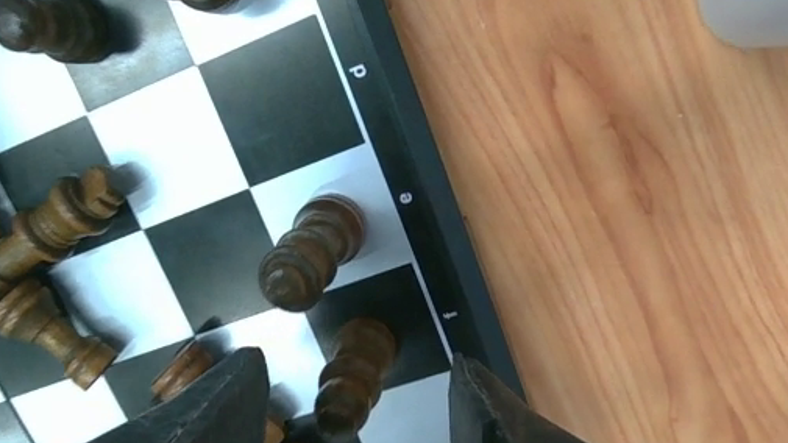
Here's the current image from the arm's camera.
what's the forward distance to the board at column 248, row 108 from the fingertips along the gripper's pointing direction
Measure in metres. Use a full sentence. Depth-wise, along the approach, the board at column 248, row 108 lies in front of the fingers by 0.055 m.
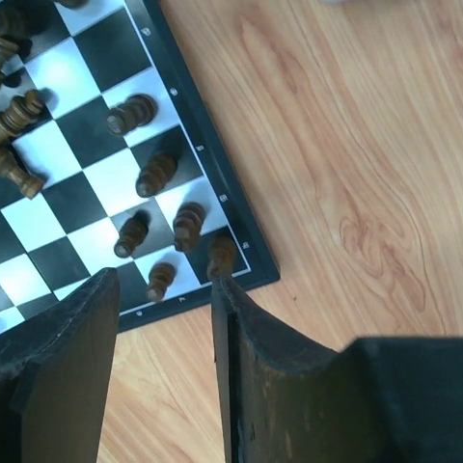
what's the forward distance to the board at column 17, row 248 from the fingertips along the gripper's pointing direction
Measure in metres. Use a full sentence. Depth-wise, along the approach, the board at column 17, row 248 lies in front of the fingers by 0.079 m.
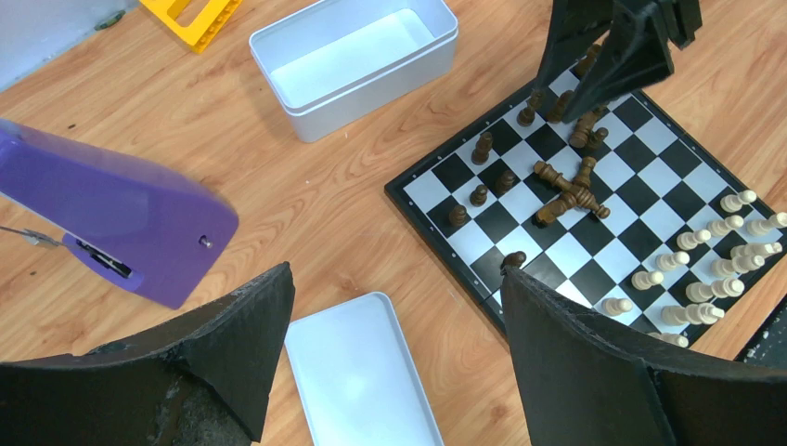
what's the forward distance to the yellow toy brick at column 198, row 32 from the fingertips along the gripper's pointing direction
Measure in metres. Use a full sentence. Depth-wise, along the approach, the yellow toy brick at column 198, row 32 lies in front of the fingers by 0.360 m.
